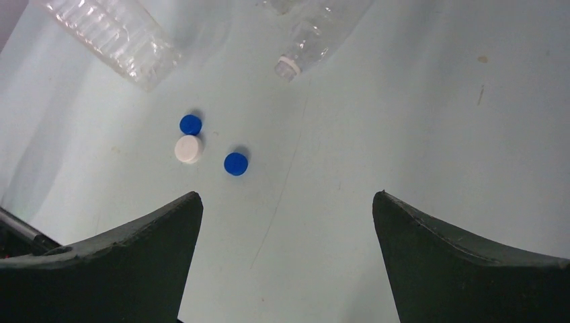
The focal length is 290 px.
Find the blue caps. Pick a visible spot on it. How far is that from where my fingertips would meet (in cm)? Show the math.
Where the fingertips would meet: pixel (285, 196), depth ~ 14.9 cm
Blue caps: pixel (190, 124), depth ~ 41.6 cm
Ahead = object depth - fingertip depth = 41.6 - 14.9 = 26.7 cm
Right of the fingertips ~ -13.9 cm
Down from the fingertips ~ -7.1 cm
Distance = sqrt(ahead**2 + right**2 + down**2) = sqrt(26.7**2 + (-13.9)**2 + (-7.1)**2) = 30.9 cm
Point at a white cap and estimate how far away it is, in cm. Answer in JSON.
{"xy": [188, 149], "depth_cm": 40.9}
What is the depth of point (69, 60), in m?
0.531
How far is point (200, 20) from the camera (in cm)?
46.9
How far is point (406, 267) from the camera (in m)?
0.105
